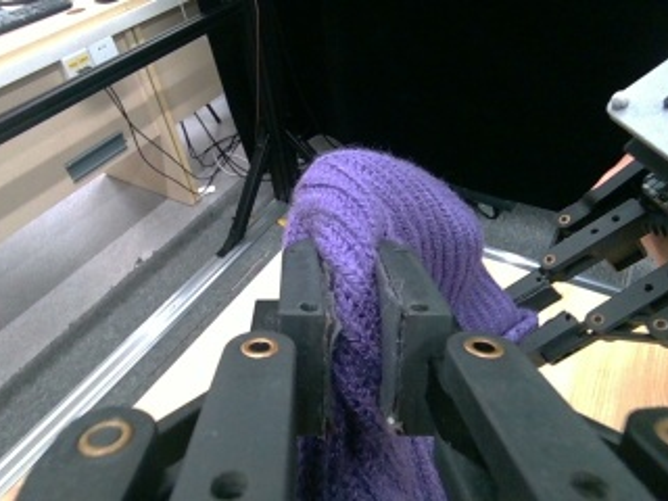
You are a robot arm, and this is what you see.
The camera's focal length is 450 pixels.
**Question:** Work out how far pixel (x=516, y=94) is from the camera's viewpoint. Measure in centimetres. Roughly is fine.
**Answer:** 133 centimetres

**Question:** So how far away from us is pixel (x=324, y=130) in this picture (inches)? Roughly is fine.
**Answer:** 74 inches

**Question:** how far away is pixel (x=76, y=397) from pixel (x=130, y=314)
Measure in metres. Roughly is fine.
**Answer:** 0.31 metres

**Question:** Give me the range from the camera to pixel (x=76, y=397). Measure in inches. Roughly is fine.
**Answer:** 48 inches

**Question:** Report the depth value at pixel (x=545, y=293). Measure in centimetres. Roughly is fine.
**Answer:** 24 centimetres

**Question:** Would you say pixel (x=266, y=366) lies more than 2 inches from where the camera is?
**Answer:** Yes

